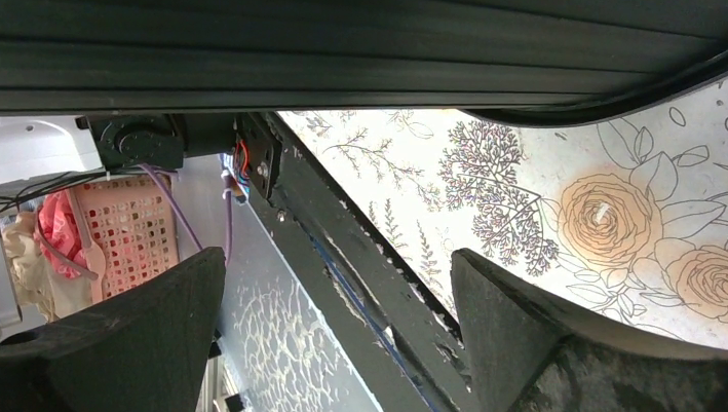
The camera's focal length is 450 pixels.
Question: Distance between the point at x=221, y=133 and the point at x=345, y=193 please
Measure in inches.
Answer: 7.2

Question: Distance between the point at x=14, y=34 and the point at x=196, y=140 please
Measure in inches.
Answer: 14.3

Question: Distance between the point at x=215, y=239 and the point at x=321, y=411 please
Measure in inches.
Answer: 12.2

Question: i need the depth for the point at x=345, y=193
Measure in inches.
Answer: 13.4

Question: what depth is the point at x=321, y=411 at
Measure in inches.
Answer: 17.8

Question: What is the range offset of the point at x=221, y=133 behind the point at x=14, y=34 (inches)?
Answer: 14.3

